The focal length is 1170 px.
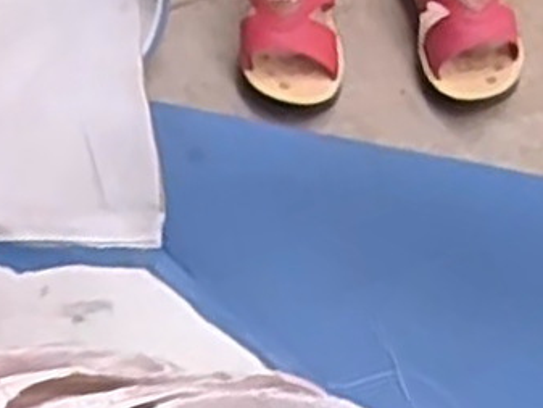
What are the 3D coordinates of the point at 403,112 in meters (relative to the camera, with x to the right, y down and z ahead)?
(0.113, -0.079, 1.007)

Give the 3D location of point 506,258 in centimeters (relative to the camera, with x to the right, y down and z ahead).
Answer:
(16.7, 3.9, 83.2)

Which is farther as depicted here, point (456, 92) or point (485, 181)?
point (456, 92)

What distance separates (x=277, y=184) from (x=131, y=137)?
0.433 ft

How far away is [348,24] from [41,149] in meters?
0.312

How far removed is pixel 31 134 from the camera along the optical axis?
0.954 metres

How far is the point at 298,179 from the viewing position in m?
0.893

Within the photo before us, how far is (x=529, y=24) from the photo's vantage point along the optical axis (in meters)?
1.059

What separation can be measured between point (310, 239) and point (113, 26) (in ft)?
0.875

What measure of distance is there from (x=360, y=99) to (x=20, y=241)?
0.317 m

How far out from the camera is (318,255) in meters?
0.876

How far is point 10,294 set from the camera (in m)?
0.887

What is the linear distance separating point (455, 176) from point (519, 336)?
12.6 centimetres

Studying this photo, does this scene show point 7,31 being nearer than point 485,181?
No

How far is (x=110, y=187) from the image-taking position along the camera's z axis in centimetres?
92.6

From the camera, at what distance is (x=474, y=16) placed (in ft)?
3.236

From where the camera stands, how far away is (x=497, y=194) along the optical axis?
33.26 inches

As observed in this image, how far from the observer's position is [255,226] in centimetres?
89.1

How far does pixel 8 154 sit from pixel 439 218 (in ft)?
1.150

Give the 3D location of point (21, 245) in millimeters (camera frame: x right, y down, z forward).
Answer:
(-194, 33, 909)
